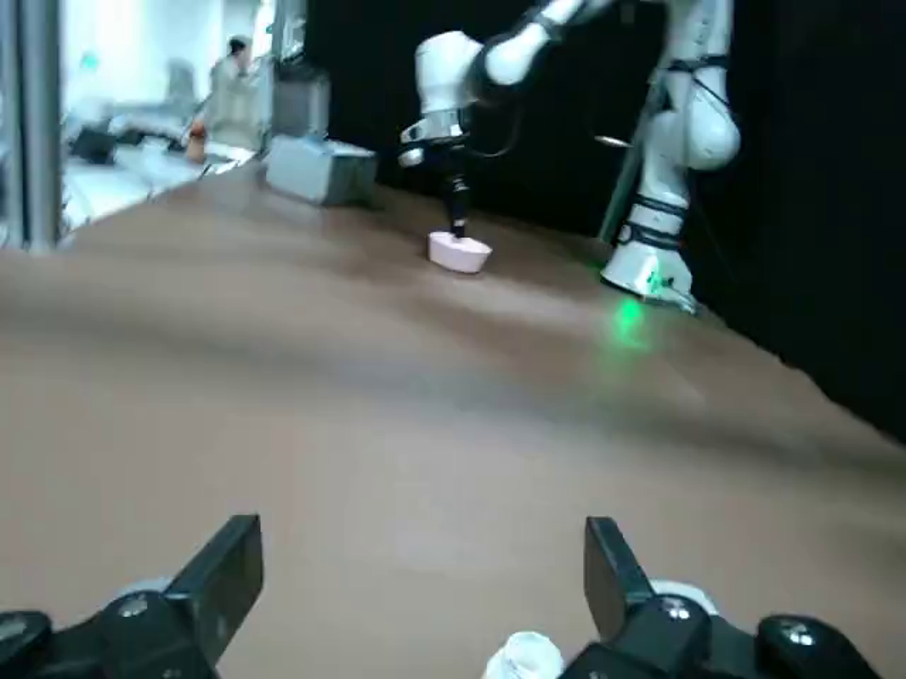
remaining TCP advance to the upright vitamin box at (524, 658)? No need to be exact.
7 centimetres
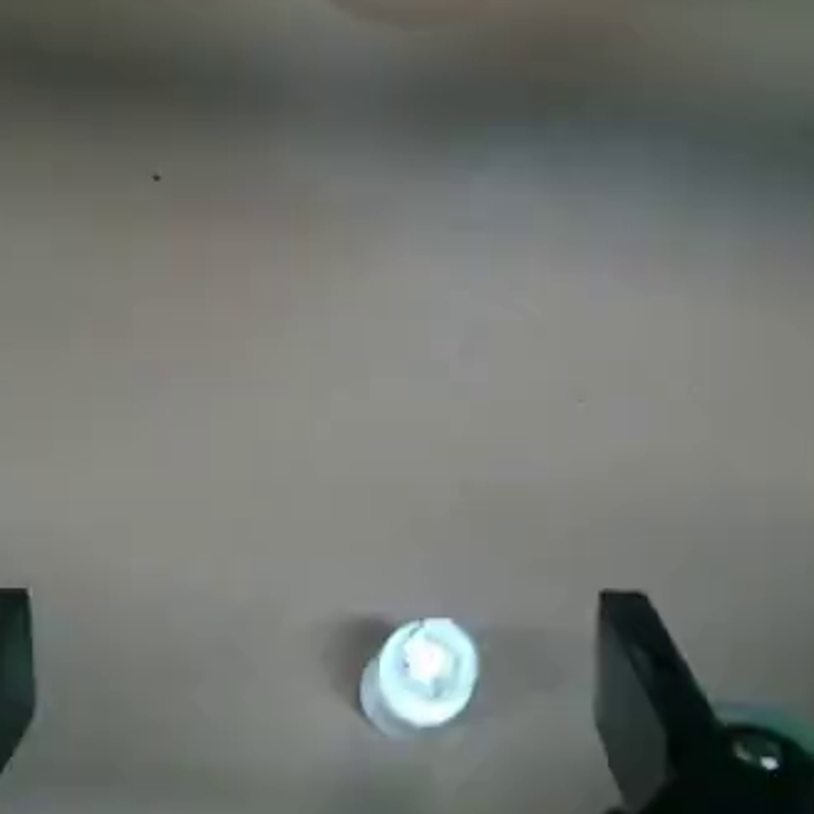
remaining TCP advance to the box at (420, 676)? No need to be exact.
16 centimetres
